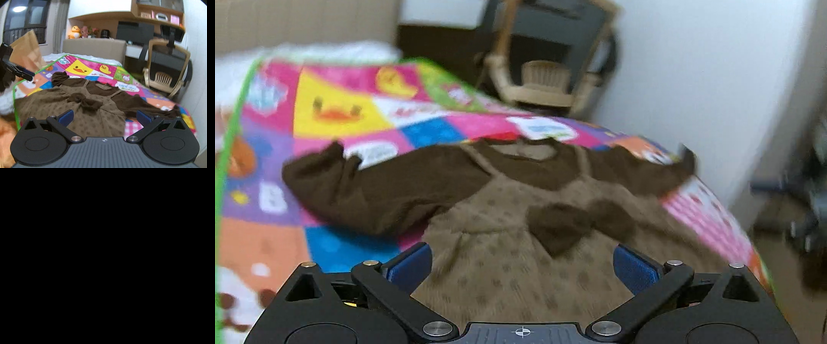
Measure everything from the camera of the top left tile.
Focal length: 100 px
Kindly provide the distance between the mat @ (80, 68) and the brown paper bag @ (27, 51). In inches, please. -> 18.2 inches
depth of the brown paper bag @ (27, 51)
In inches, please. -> 17.2 inches
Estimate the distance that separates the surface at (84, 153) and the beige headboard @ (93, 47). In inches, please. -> 66.2 inches
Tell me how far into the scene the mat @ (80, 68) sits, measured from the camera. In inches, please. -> 31.2 inches
